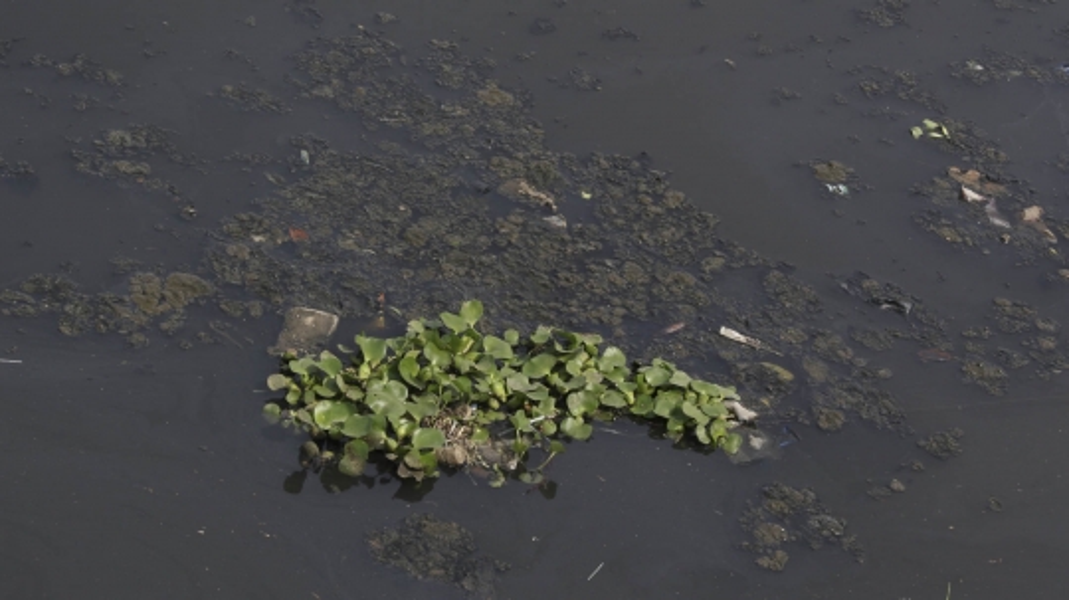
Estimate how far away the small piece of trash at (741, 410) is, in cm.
355.7
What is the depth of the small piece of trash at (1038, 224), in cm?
444.1
